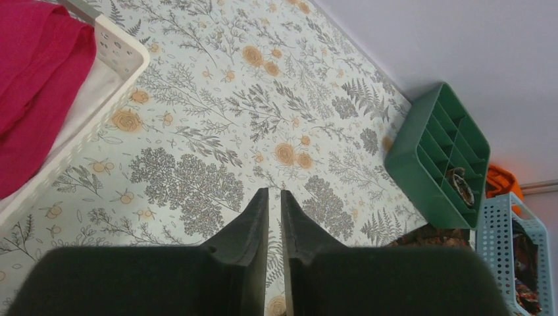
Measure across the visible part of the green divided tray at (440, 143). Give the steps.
Actual size ≈ 27.1 cm
Edges: (408, 114), (478, 215)
Apparent size = √((478 − 408)² + (215 − 114)²) = 123 px
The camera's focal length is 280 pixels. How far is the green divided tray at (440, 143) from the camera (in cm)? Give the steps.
Distance = focal length × actual size ÷ apparent size = 280 × 27.1 ÷ 123 = 61.7 cm
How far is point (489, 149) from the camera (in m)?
0.732
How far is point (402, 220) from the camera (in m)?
0.599
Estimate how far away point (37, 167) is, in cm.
25.2
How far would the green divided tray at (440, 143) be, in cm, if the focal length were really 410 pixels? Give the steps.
Distance = focal length × actual size ÷ apparent size = 410 × 27.1 ÷ 123 = 90.3 cm
